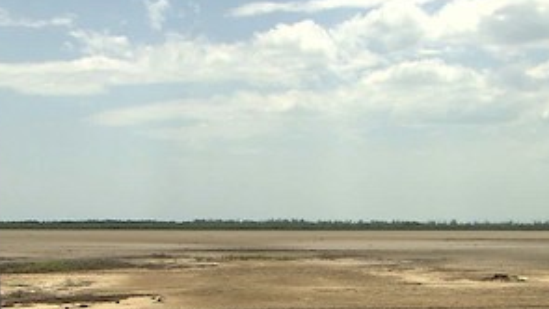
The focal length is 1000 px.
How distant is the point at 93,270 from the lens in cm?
4442

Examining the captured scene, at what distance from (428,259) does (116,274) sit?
21760mm

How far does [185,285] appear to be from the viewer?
1413 inches

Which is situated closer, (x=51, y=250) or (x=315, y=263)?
(x=315, y=263)

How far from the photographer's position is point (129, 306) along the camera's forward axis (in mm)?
27645

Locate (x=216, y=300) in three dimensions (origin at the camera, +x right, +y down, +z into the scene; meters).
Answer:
(-1.72, 4.35, 29.54)

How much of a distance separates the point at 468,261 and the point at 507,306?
28008 millimetres

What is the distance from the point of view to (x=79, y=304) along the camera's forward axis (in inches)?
1097

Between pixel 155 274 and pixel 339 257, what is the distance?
771 inches

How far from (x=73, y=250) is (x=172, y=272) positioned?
94.3 feet

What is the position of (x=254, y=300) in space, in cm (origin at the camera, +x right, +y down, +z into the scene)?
(-61, 433, 2942)

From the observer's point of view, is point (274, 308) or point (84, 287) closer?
point (274, 308)

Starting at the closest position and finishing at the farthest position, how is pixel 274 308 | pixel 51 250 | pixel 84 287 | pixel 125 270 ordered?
1. pixel 274 308
2. pixel 84 287
3. pixel 125 270
4. pixel 51 250

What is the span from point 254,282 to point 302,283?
75.2 inches

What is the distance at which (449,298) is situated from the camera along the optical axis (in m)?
30.4

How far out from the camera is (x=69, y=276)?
4037 cm

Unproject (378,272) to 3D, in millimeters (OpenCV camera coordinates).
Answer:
(4586, 5235, 44324)

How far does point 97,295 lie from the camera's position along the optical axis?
103 feet

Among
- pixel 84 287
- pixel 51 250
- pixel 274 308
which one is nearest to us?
pixel 274 308

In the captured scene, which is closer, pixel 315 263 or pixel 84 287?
pixel 84 287

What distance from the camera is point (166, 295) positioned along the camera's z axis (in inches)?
1246

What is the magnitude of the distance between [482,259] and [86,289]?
101 feet

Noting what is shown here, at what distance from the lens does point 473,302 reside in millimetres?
29080
